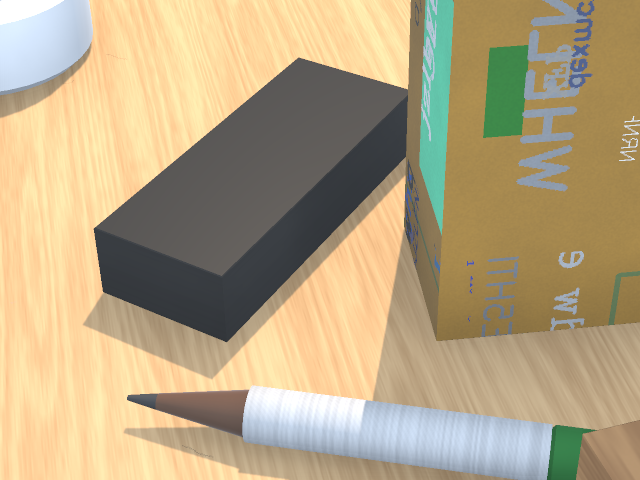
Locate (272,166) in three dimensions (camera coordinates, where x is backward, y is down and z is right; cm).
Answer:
(-42.0, -2.3, -1.5)

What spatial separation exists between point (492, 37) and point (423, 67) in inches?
1.75

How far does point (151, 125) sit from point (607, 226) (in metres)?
0.18

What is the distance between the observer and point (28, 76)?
0.50m

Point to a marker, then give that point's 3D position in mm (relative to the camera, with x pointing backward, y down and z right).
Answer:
(382, 431), at (-345, 49, 16)

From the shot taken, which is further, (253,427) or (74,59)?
(74,59)

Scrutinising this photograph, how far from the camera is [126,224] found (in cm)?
39.7

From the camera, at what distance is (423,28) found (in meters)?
0.37

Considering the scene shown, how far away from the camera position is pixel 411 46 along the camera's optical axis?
0.39m

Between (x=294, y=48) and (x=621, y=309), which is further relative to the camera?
(x=294, y=48)

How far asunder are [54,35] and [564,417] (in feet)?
0.81

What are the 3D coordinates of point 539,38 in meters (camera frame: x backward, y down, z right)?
(-0.333, -0.050, 0.054)

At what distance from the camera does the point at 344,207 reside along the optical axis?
435mm

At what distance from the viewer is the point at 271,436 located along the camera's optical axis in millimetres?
351

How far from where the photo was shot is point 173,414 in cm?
36.0

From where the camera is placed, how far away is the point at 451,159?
0.35 m

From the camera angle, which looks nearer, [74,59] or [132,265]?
[132,265]

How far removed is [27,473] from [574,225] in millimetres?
162
